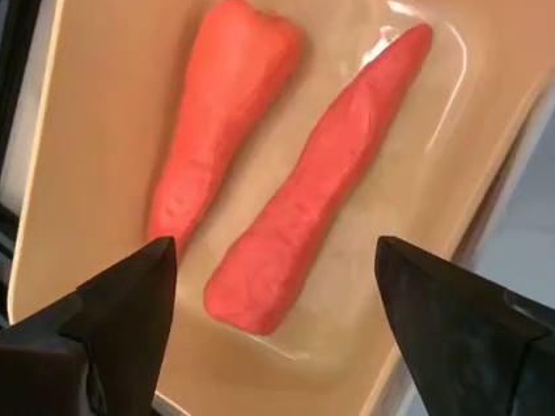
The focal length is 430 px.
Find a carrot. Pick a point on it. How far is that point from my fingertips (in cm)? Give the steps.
Where the fingertips would meet: pixel (276, 259), depth: about 11.0 cm
Carrot: pixel (254, 285), depth: about 17.6 cm
Ahead = object depth - fingertip depth = 17.6 - 11.0 = 6.6 cm
Right of the fingertips: about -0.3 cm
Down from the fingertips: about 2.3 cm
Distance = sqrt(ahead^2 + right^2 + down^2) = sqrt(6.6^2 + (-0.3)^2 + 2.3^2) = 7.0 cm
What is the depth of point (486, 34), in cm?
15.2
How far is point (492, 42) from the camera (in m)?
0.15
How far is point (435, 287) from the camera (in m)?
0.08
